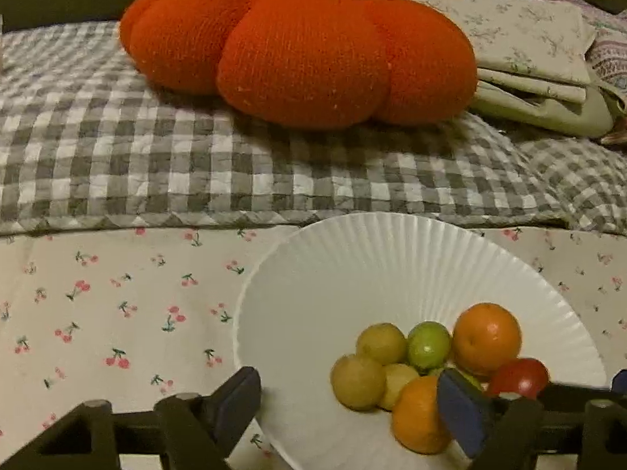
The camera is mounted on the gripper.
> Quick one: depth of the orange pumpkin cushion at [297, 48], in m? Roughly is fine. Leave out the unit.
0.27
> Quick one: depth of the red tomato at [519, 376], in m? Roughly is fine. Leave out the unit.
0.20
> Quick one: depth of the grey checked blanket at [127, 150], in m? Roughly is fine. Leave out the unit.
0.28
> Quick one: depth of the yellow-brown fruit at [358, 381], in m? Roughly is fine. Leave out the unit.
0.20
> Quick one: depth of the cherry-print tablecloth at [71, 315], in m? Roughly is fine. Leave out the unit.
0.22
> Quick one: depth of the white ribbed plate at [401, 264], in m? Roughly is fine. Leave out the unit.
0.28
